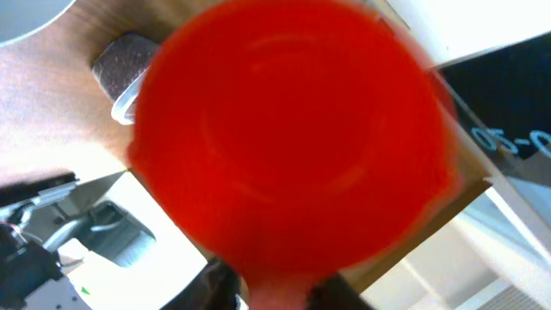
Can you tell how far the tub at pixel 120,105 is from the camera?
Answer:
about 339 mm
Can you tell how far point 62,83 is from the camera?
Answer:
about 339 mm
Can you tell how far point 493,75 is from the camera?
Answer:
about 627 mm
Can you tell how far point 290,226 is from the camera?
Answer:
about 79 mm
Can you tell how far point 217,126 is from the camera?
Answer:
about 79 mm
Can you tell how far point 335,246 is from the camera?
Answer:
about 75 mm
